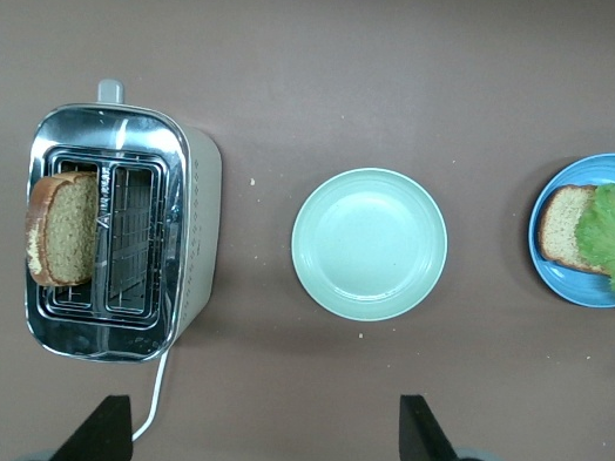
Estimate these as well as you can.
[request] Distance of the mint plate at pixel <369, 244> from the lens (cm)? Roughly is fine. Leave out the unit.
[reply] 60
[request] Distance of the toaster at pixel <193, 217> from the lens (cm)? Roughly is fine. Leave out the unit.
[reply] 45
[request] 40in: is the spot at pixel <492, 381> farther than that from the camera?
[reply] no
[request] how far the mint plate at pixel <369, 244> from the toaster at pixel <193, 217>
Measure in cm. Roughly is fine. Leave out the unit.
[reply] 25
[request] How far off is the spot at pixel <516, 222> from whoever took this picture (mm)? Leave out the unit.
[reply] 607
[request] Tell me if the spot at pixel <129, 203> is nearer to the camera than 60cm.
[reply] yes
